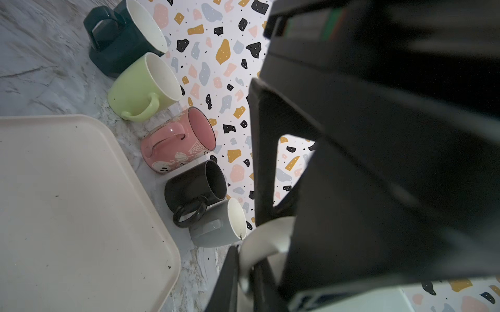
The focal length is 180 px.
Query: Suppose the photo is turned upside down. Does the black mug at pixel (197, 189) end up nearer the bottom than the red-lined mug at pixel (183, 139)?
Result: no
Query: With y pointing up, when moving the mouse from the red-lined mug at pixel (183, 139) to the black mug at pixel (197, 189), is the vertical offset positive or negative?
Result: negative
